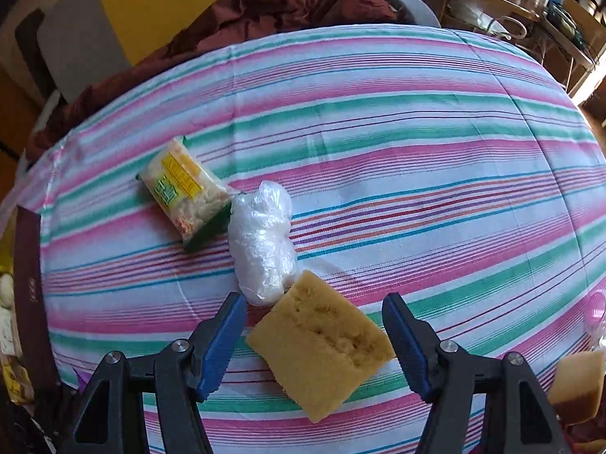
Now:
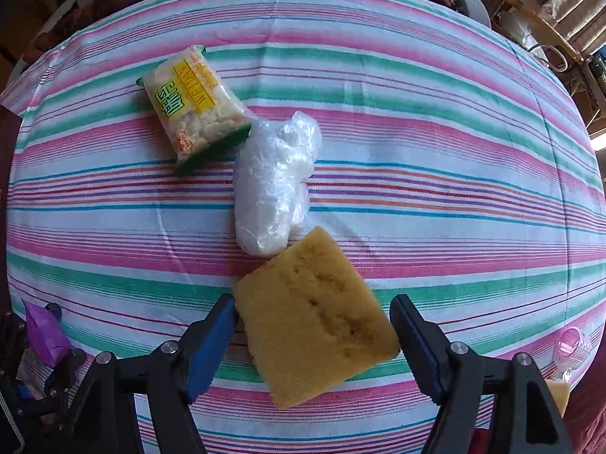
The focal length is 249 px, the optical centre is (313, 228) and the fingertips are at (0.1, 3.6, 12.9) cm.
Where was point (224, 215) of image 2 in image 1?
[231, 278]
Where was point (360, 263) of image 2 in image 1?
[351, 293]
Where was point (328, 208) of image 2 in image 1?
[312, 254]
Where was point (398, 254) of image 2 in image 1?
[385, 277]
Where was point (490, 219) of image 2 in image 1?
[472, 219]
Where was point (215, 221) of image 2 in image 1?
[225, 283]
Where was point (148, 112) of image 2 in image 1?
[151, 203]
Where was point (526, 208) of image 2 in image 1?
[511, 194]
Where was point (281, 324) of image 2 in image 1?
[297, 354]
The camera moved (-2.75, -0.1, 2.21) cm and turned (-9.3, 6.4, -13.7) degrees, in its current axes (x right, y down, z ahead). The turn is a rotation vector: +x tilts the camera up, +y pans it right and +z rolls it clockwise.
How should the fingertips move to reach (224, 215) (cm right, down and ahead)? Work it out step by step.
In image 1: (231, 278)
Lens distortion: small
Without the rotation = (231, 278) rotated by (9.3, -6.4, 13.7) degrees = (195, 214)
Parallax in x = 195 - 224 = -29 px
Pixels from centre = 195 - 313 = -118 px
Depth = (focal length * move right - pixels from centre * move ahead) / parallax = (249 * (-2.75) - (-118) * 2.21) / (-29) = (-684.75 - (-260.78)) / (-29) = -423.97 / (-29) = 14.6 cm
Right of the camera ≈ -5.5 cm
Down from the camera ≈ -0.8 cm
Offset = (right, down, depth) - fingertips = (-5.5, -0.8, 14.6) - (0.1, 3.6, 12.9) = (-5.6, -4.4, 1.7) cm
Would closing now pinch that exact spot? no
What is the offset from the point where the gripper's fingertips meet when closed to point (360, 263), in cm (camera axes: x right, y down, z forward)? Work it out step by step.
In image 1: (351, 293)
Lens distortion: small
Without the rotation = (351, 293) rotated by (9.3, -6.4, 13.7) degrees = (311, 255)
Parallax in x = 311 - 360 = -49 px
Pixels from centre = 311 - 313 = -2 px
Depth = (focal length * move right - pixels from centre * move ahead) / parallax = (249 * (-2.75) - (-2) * 2.21) / (-49) = (-684.75 - (-4.42)) / (-49) = -680.33 / (-49) = 13.9 cm
Right of the camera = (x - centre x) * depth / focal length = (360 - 313) * 13.9 / 249 = 2.6 cm
Down from the camera = (y - centre y) * depth / focal length = (263 - 228) * 13.9 / 249 = 2.0 cm
Offset = (right, down, depth) - fingertips = (2.6, 2.0, 13.9) - (0.1, 3.6, 12.9) = (2.5, -1.6, 1.0) cm
Would closing now pinch that exact spot? maybe
